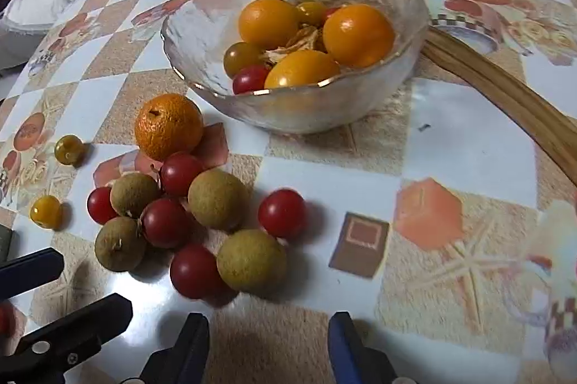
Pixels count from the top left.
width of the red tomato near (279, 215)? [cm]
Somewhere near 1.9 cm.

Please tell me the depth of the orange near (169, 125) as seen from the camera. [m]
0.152 m from the camera.

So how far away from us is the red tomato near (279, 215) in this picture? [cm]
About 13.1 cm from the camera.

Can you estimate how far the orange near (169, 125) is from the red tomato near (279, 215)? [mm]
Roughly 72 mm.

